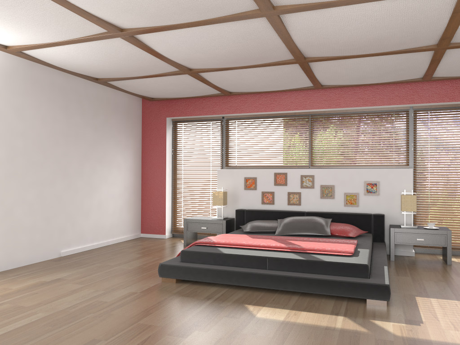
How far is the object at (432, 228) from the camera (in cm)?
510.2
